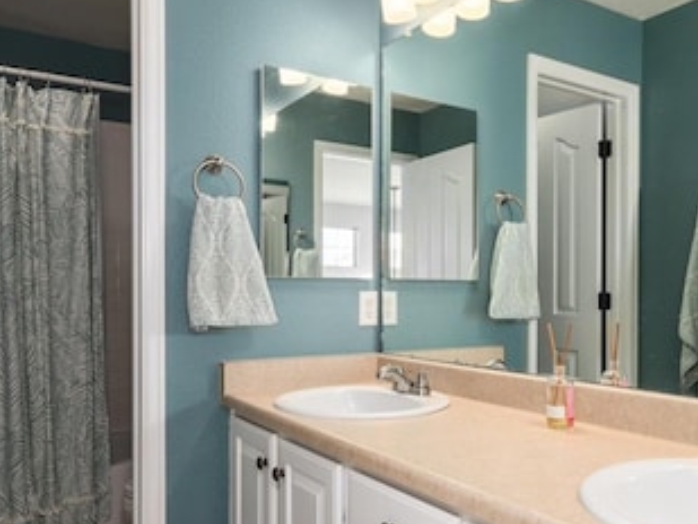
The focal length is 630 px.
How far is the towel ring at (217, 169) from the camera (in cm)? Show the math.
Opposite edges: (192, 180), (245, 181)
True size: about 15.6 cm
Size in pixels = sqrt((245 - 192)^2 + (181 - 180)^2) = 53 px
Depth = focal length * true size / size in pixels = 630 * 15.6 / 53 = 185.4 cm
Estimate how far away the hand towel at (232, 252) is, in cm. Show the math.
Opposite edges: (226, 196), (233, 328)
True size: about 37.5 cm
Size in pixels = sqrt((233 - 226)^2 + (328 - 196)^2) = 132 px
Depth = focal length * true size / size in pixels = 630 * 37.5 / 132 = 179.0 cm
